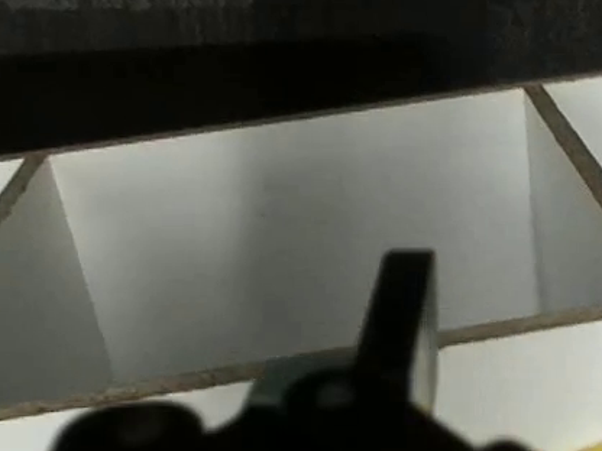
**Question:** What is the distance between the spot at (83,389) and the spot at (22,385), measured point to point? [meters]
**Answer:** 0.088 m

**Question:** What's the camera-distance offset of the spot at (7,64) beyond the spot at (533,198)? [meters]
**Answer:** 0.600 m

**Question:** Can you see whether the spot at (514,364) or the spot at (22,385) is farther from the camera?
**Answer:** The spot at (22,385)

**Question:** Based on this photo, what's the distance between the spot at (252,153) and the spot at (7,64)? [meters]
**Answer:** 0.673 m

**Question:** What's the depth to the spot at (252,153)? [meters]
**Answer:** 0.693 m

